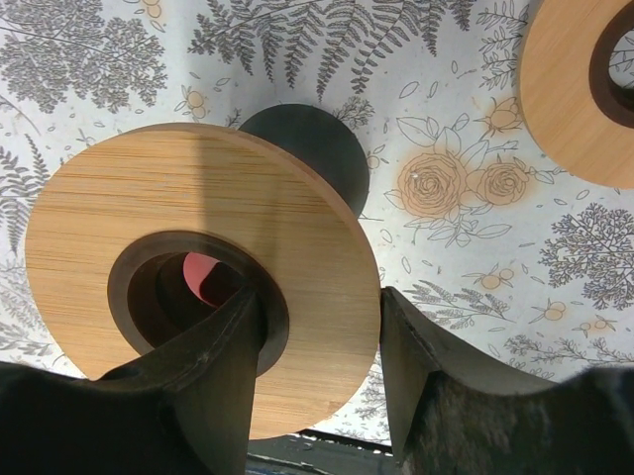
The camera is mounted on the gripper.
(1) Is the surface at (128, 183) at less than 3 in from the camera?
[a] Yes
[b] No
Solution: b
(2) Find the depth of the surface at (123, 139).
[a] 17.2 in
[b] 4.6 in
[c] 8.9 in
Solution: b
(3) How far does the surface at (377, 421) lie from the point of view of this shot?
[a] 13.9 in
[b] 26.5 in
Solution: a
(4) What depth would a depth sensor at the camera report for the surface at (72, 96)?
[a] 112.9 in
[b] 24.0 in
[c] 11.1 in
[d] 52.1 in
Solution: c
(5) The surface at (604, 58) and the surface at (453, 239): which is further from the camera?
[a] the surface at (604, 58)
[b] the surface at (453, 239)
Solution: b
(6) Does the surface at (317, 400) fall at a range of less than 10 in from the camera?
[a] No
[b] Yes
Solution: b
